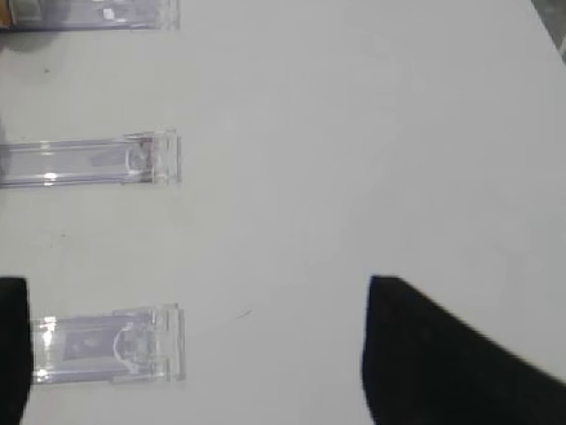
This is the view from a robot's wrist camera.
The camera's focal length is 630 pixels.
Q1. Are my fingertips within 500 millimetres of the cabbage holder @ column 105, row 346? Answer yes or no.
A1. Yes.

